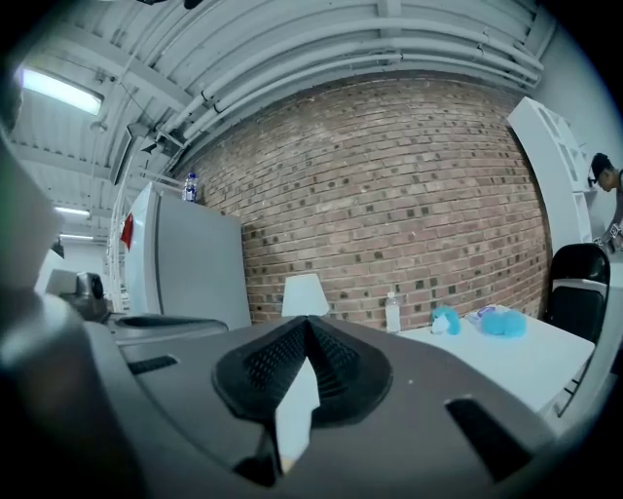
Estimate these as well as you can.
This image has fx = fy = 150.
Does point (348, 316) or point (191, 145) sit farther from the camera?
point (191, 145)
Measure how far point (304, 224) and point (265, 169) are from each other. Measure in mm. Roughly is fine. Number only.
503
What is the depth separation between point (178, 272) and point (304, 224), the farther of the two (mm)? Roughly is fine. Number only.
346
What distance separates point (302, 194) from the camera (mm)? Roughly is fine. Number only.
825
